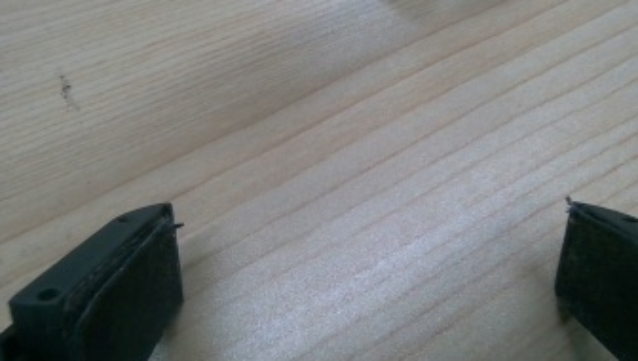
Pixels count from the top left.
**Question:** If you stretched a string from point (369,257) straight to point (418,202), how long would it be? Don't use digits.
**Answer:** two centimetres

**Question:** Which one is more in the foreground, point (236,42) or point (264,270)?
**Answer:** point (264,270)

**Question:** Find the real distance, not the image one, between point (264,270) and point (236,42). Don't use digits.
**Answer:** eight centimetres

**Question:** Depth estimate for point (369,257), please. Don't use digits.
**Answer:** ten centimetres

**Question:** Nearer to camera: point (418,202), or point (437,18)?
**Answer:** point (418,202)

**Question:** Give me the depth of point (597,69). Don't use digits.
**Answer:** thirteen centimetres

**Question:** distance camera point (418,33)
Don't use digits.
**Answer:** fourteen centimetres

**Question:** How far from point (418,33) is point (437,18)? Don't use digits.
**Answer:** one centimetre

